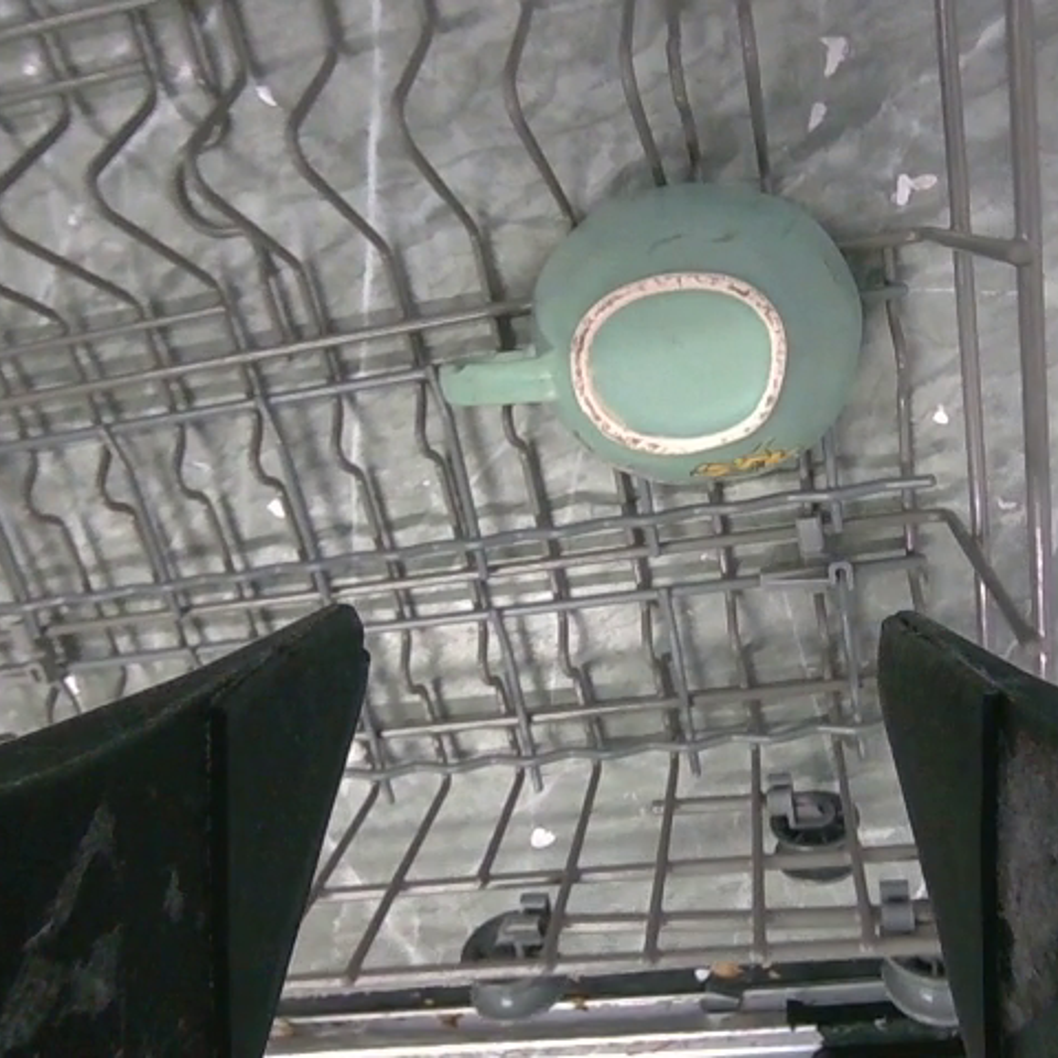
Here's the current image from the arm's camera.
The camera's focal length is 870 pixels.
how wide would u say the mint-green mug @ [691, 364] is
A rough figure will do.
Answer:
9 cm
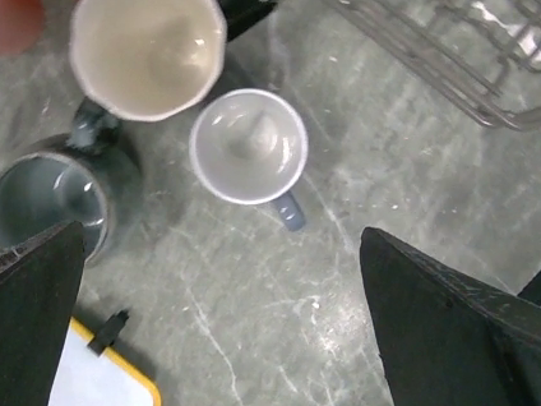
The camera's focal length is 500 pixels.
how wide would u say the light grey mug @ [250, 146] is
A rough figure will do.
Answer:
7 cm
